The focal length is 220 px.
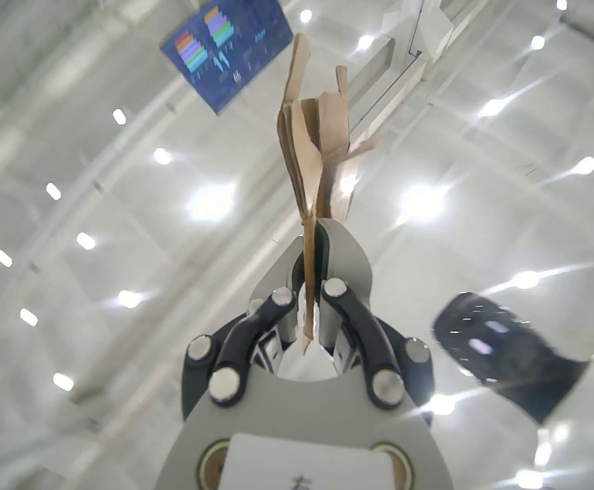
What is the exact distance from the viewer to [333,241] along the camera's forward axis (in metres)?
0.104

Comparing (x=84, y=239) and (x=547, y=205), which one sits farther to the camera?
(x=84, y=239)

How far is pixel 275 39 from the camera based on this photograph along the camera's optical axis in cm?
339.9

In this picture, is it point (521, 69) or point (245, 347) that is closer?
point (245, 347)

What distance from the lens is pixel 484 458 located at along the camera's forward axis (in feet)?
11.548

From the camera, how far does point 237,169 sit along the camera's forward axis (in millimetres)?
4452

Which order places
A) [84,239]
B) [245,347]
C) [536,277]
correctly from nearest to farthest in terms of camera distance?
[245,347], [536,277], [84,239]

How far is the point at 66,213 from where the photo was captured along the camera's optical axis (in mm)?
3874

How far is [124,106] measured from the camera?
378.1 centimetres

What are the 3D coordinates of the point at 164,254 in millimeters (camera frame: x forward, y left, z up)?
(4416, 2876, -465)

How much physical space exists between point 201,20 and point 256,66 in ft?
3.179

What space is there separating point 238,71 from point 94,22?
2.564 metres

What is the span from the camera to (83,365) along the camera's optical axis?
4.296 meters

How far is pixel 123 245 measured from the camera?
13.877 feet

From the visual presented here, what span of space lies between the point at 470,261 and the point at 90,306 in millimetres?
7467

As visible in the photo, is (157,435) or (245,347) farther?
(157,435)

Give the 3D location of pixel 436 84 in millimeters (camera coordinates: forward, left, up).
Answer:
(4355, -2615, 2934)

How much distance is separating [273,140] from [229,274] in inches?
114.03

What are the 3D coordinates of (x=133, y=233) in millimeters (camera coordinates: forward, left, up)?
(4251, 3413, -39)

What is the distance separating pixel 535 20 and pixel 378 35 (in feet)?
9.600

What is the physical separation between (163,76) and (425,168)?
521.8 centimetres

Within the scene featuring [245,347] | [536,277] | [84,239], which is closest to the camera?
[245,347]

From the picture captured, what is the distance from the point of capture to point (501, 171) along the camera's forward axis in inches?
153.59
